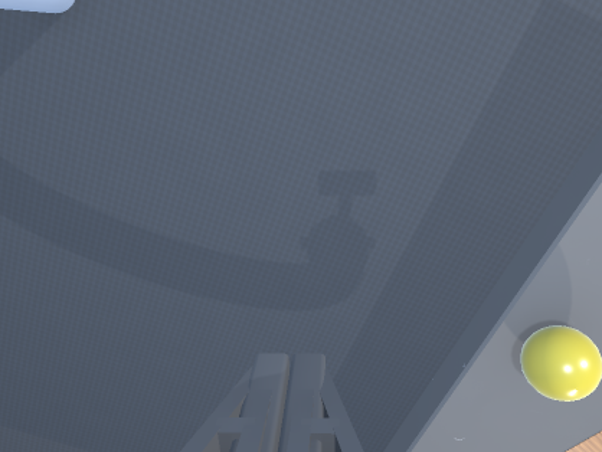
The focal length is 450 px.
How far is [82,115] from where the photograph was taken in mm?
871

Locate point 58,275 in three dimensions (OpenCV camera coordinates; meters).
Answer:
(-0.518, 0.109, 1.005)

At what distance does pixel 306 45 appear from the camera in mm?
794

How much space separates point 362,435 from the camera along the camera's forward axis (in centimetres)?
112.3

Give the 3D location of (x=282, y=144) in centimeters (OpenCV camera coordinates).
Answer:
(-3.2, -15.0, 86.1)

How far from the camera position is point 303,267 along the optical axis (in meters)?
0.954

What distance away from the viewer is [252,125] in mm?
852

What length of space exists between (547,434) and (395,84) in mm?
641

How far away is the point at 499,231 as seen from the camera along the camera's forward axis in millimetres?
891

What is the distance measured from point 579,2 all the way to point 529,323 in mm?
707

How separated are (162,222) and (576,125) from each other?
0.812 m

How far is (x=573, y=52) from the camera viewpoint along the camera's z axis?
762 mm

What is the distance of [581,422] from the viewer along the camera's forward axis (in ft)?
0.961
